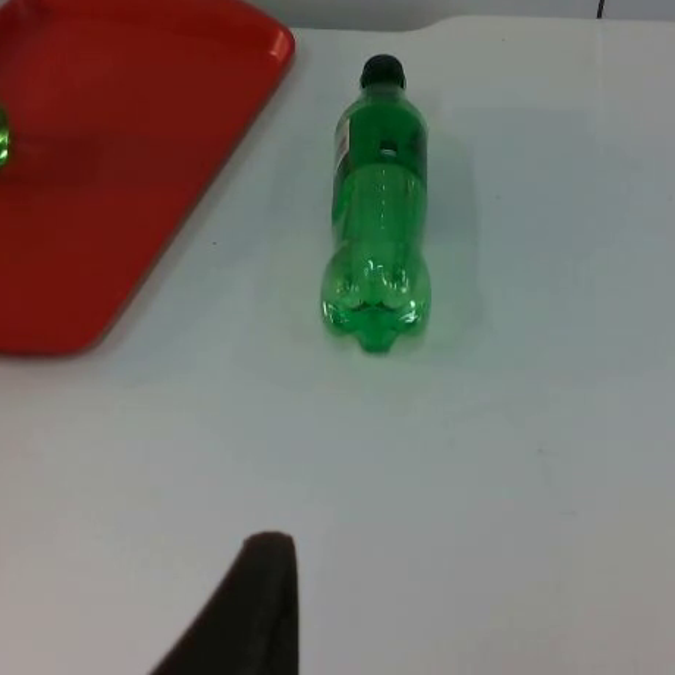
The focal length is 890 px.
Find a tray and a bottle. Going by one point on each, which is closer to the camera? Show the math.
Tray: at (134, 79), depth ≈ 68.9 cm
Bottle: at (374, 289), depth ≈ 47.4 cm
Comparison: 47.4 < 68.9
Closer to the camera: bottle
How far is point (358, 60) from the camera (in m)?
0.698
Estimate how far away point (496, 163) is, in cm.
60.9
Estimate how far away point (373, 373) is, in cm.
49.5
